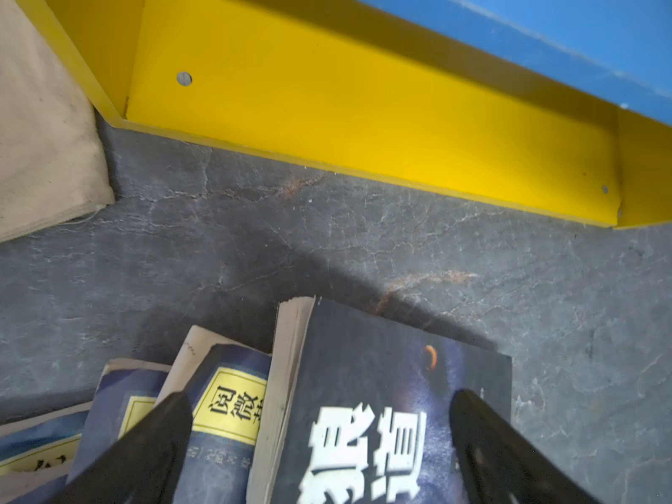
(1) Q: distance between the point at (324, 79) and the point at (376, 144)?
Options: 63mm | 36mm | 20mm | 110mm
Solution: 63mm
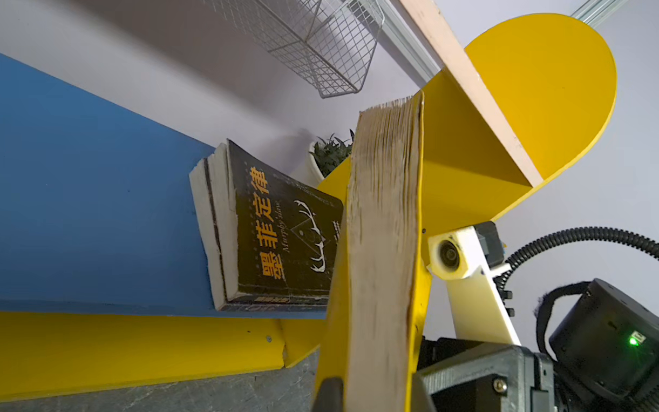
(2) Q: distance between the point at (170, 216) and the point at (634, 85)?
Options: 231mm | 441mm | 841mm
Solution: 841mm
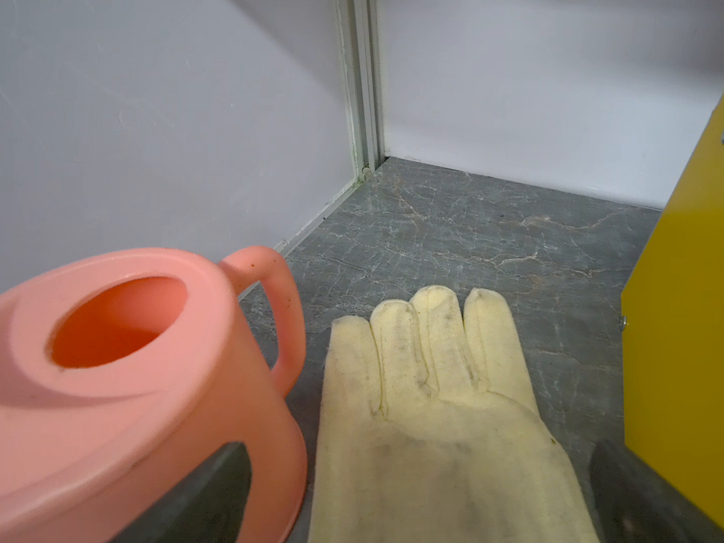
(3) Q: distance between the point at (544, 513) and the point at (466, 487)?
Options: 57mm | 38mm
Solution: 38mm
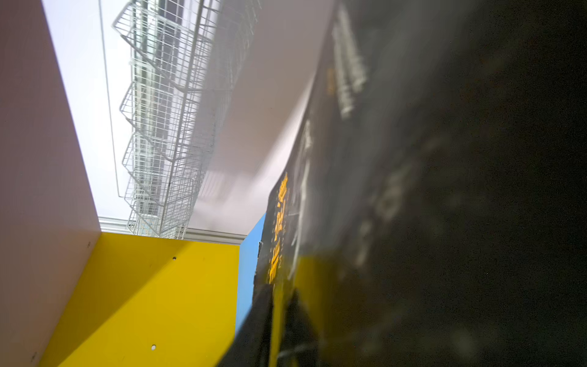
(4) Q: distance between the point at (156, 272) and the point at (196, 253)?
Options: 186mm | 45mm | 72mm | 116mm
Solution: 72mm
